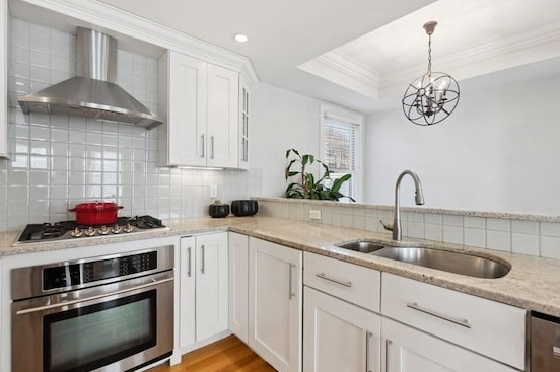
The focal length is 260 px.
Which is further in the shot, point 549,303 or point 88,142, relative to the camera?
point 88,142

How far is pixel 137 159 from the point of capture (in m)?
2.18

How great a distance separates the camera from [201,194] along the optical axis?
8.31 feet

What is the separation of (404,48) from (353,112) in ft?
5.05

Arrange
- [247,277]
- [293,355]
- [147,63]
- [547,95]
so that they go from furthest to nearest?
[547,95], [147,63], [247,277], [293,355]

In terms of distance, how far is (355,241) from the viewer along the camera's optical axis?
1566mm

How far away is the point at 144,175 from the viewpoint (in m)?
2.22

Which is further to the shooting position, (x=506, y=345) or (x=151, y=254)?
(x=151, y=254)

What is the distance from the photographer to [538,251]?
46.5 inches

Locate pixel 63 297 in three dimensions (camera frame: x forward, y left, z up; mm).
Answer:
(1431, 1117, -576)

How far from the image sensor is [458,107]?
3.41 metres

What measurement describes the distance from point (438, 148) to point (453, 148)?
0.19m

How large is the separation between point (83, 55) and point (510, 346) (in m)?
2.65

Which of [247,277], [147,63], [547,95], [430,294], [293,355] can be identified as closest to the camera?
[430,294]

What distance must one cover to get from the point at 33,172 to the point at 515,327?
2.58 meters

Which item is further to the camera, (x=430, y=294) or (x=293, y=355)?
(x=293, y=355)

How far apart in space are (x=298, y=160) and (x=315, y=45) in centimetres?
145

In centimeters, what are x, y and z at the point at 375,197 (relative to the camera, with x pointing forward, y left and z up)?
(438, -162, -18)

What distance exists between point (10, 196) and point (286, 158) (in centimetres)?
236

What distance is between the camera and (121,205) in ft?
6.92

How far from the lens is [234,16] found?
1.73m

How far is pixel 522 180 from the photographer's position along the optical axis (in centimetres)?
292

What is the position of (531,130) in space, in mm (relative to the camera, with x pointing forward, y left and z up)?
(2852, -2834, 630)
